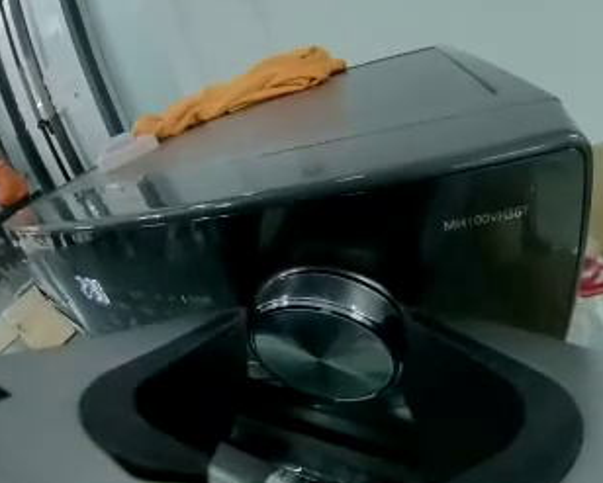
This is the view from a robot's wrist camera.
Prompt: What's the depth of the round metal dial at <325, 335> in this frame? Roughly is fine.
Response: about 104 millimeters

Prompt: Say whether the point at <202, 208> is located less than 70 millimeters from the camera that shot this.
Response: no

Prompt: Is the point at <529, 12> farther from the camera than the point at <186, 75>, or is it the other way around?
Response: the point at <186, 75>

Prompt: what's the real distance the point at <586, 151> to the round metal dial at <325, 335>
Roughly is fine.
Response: about 102 millimeters

